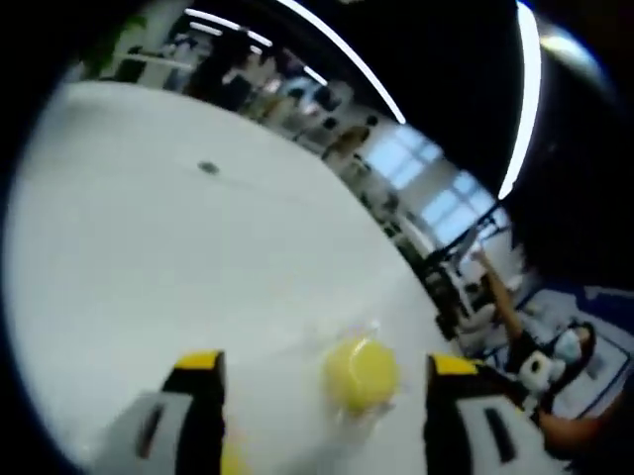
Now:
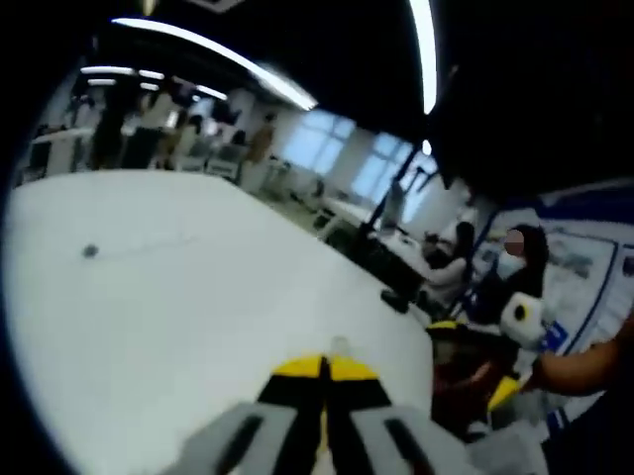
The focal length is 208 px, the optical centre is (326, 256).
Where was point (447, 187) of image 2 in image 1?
[512, 248]
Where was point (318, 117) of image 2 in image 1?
[407, 133]
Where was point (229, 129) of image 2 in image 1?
[324, 113]
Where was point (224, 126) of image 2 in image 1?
[321, 109]
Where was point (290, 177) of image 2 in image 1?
[368, 181]
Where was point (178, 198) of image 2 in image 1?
[290, 162]
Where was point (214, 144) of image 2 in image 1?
[307, 123]
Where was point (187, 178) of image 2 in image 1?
[294, 147]
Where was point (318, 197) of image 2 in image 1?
[390, 209]
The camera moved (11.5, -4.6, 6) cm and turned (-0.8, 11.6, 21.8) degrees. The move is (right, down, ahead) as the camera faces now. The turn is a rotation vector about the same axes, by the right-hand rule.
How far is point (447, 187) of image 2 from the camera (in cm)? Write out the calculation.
In image 1: (512, 248)
Lens distortion: too large to triangulate
Estimated depth ≈ 91.8 cm
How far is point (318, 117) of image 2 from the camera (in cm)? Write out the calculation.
In image 1: (407, 133)
Lens distortion: too large to triangulate
Estimated depth ≈ 408.8 cm
